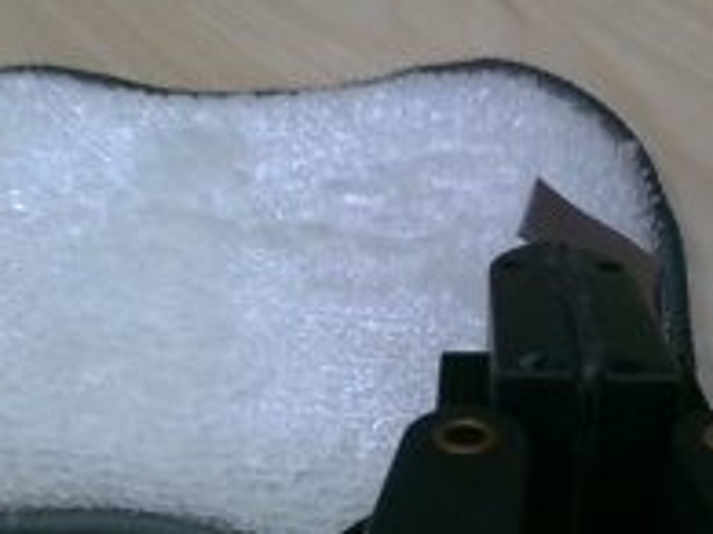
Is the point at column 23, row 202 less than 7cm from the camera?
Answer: No
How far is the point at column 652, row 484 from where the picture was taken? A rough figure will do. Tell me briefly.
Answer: Approximately 7cm.
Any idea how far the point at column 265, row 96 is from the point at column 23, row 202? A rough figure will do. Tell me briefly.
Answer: Straight line: 5cm.
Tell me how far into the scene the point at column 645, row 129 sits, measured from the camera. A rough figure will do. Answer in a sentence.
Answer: It's roughly 15cm from the lens.
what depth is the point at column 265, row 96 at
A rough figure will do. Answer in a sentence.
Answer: It's roughly 16cm from the lens.
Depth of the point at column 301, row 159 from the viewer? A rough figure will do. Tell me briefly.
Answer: 15cm, roughly.
